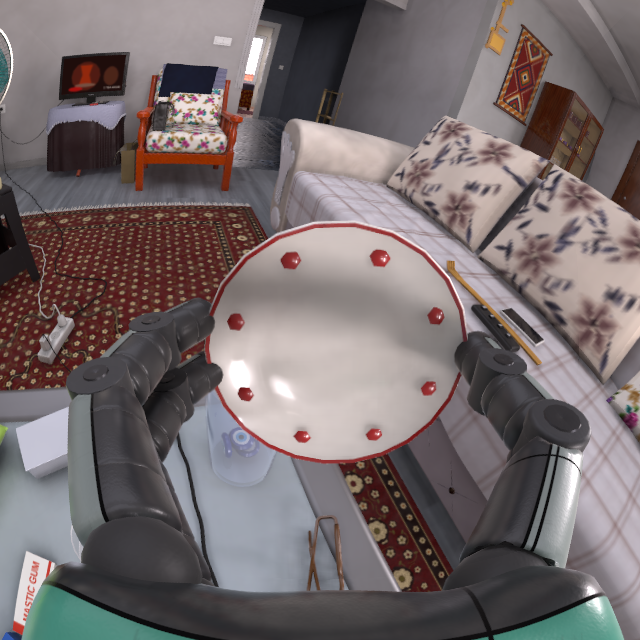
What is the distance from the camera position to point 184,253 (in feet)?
4.926

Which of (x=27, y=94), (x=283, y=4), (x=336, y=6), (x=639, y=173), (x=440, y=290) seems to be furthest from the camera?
(x=283, y=4)

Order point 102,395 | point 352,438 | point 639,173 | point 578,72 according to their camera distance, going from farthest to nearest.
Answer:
point 639,173, point 578,72, point 352,438, point 102,395

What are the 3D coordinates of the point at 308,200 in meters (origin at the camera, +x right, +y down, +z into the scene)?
(-0.047, -0.489, 1.292)

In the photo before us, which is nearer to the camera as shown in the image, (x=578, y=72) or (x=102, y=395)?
(x=102, y=395)

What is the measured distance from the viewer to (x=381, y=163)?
1.536 meters

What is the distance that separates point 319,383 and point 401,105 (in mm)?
3422

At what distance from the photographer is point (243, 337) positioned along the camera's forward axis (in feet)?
0.417

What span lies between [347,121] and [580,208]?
11.415ft

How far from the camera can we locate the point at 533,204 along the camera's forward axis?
0.961 metres

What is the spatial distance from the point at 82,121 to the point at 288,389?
2832 mm

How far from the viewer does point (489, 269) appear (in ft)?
3.597

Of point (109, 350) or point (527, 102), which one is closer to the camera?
point (109, 350)

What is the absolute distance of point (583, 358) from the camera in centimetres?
78.8

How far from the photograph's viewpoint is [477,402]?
10.3cm

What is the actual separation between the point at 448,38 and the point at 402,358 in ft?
10.769

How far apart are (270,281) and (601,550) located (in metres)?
0.725

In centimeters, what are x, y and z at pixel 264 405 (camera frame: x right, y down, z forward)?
(-2.4, 3.6, 13.6)

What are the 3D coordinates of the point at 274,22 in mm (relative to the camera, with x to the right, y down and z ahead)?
(-877, -5734, 4503)

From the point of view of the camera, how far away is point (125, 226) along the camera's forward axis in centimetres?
156.7

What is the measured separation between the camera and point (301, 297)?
4.99 inches

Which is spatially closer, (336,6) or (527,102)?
(527,102)

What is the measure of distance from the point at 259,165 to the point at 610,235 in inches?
118.20
